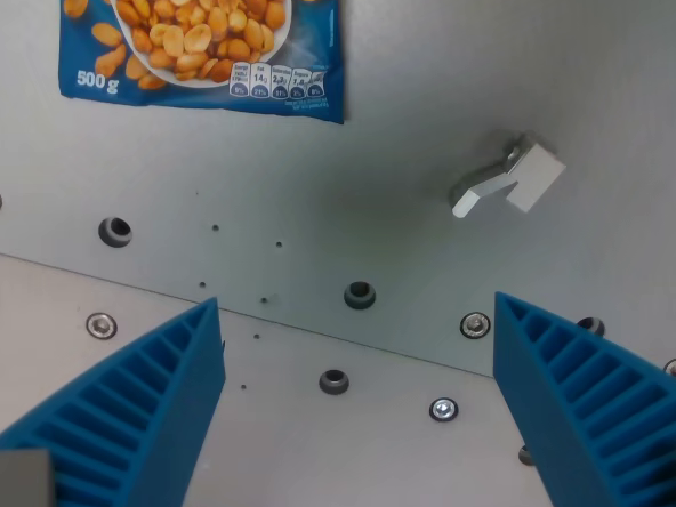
Q1. which is deeper the surface at (305, 477) or the surface at (392, 142)
Use a full sentence.
A1. Depth comparison of the surface at (305, 477) and the surface at (392, 142): the farther is the surface at (305, 477).

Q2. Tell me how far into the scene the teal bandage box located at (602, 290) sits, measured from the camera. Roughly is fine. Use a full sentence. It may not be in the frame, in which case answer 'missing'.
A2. missing

Q3. So how far away from us is the surface at (415, 129) in this picture? Roughly is fine. Use a full sentence.
A3. In camera coordinates, the surface at (415, 129) has a depth of 29 centimetres.

Q4. Work out how far the small white angular bracket is from the camera's viewpoint. Roughly is fine. Use a full sentence. It may not be in the frame, in which case answer 'missing'.
A4. The image puts the small white angular bracket at a depth of 29 centimetres.

